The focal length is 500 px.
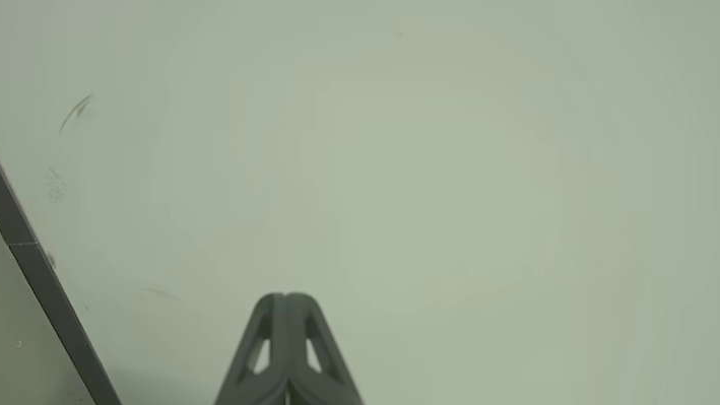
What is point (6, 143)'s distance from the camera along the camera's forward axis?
0.520 metres

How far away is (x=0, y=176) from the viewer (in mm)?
537

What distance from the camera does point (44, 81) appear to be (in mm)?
490

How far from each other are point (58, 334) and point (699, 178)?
81.1cm

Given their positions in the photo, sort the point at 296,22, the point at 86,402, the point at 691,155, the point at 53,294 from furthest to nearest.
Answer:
1. the point at 86,402
2. the point at 53,294
3. the point at 691,155
4. the point at 296,22

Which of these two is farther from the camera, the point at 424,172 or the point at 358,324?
the point at 358,324

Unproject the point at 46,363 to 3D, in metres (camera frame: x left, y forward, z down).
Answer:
(0.439, 0.627, 0.227)

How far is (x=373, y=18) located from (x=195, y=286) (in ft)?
1.264

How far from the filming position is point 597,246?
0.582m

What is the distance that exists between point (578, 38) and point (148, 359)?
2.174 ft

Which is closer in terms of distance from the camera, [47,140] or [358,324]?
[47,140]

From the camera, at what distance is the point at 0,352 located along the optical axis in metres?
0.544

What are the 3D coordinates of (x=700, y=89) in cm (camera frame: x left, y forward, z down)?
(-31.1, 49.6, -10.2)

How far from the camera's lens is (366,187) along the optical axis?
1.819ft

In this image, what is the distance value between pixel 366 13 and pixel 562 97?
0.203 m

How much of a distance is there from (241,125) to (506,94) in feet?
0.872

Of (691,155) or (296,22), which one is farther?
(691,155)

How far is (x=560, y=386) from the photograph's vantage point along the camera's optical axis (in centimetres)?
68.9

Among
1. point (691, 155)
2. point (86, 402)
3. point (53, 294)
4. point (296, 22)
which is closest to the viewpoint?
point (296, 22)

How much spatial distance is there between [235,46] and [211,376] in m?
0.472

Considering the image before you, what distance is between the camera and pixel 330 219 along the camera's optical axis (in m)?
0.573

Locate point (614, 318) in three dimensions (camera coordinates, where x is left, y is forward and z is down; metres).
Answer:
(-0.306, 0.627, 0.141)

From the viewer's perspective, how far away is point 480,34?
482 mm
